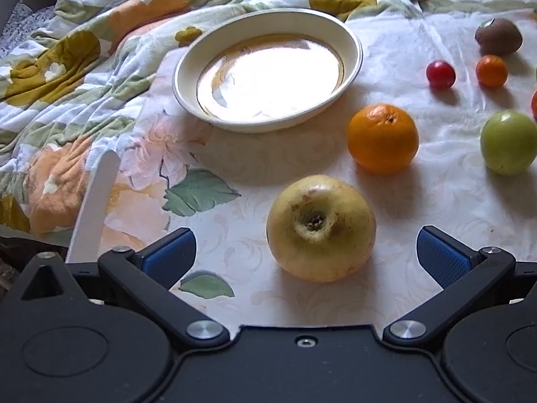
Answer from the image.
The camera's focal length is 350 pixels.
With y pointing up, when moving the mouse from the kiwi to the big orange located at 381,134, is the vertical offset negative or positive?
Negative.
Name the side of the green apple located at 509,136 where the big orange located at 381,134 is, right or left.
Left.
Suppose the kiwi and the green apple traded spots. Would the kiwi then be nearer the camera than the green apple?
Yes.
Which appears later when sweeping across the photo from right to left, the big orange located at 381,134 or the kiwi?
The big orange.
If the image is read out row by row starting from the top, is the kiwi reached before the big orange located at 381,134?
Yes.
